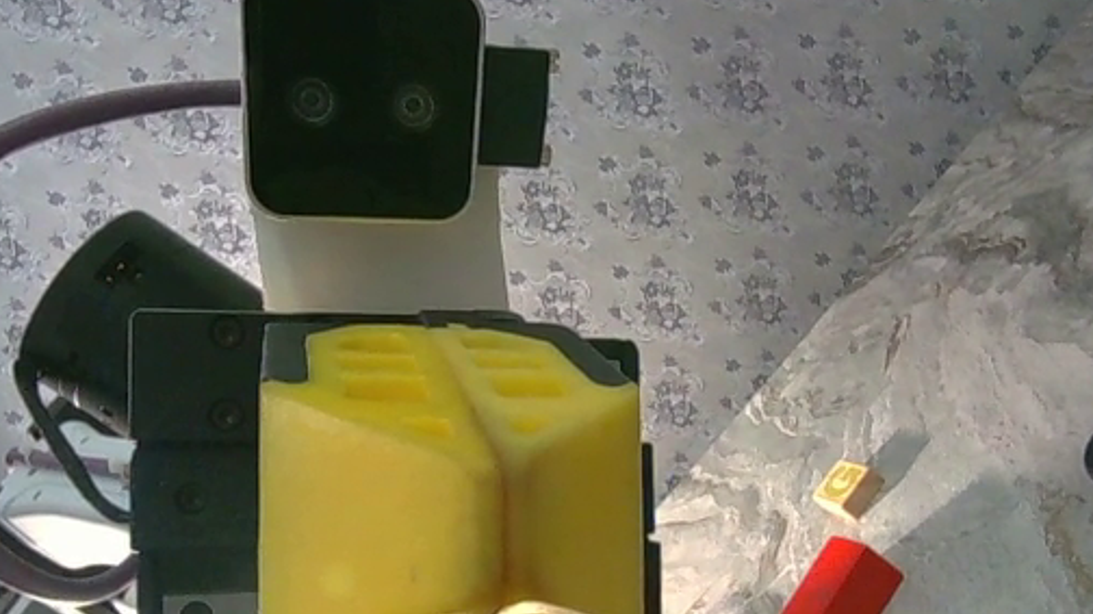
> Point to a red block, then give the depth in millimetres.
840,604, 422 millimetres
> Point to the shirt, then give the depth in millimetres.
no shirt in view
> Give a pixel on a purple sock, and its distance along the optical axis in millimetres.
not visible
